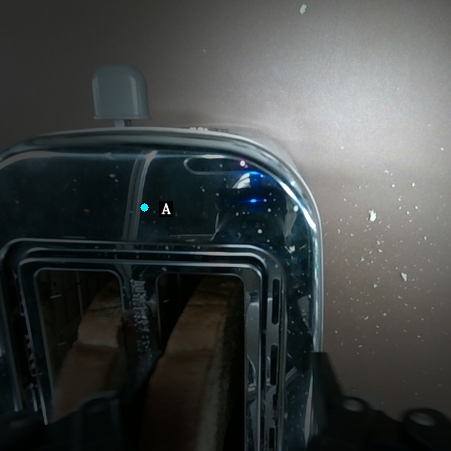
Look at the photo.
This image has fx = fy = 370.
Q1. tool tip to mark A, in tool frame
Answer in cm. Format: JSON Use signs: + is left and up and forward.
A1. {"left_cm": 3.4, "up_cm": 7.3, "forward_cm": -1.9}

